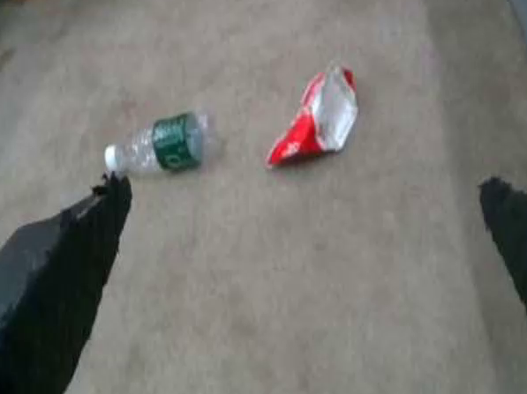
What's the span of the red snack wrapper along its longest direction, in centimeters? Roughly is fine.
13cm or so.
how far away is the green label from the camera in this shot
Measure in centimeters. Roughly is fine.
The camera is 63cm from the green label.
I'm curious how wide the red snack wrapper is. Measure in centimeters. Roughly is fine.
That'd be about 7cm.
